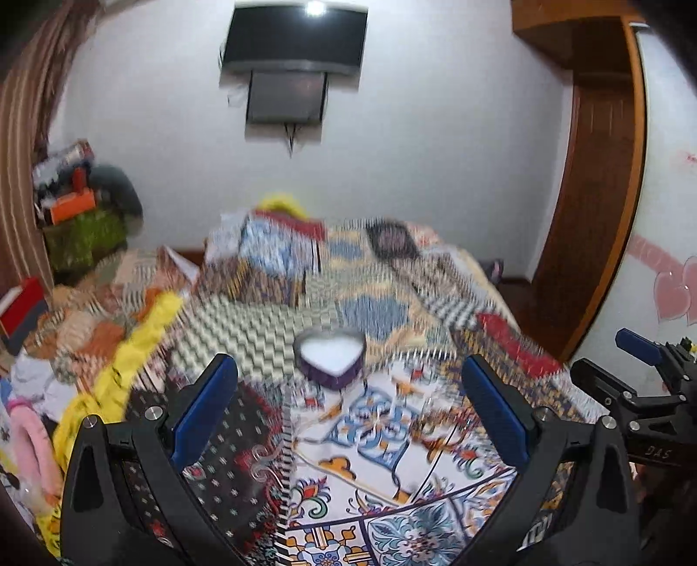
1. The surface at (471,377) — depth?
10 cm
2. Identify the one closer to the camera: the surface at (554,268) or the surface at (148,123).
the surface at (148,123)
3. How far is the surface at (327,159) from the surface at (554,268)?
187 cm
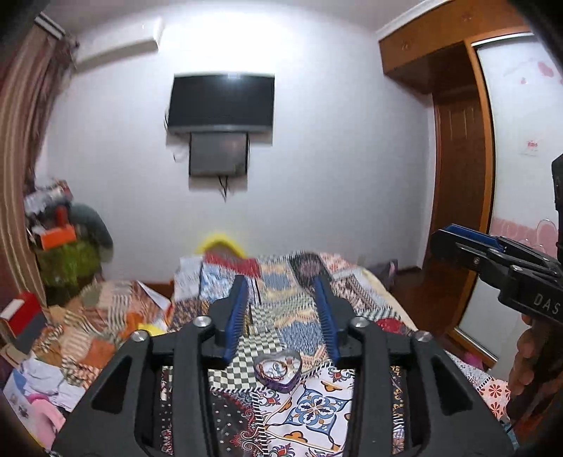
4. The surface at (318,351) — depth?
43 cm
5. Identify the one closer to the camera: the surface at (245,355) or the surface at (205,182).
the surface at (245,355)
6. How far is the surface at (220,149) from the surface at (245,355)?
124 cm
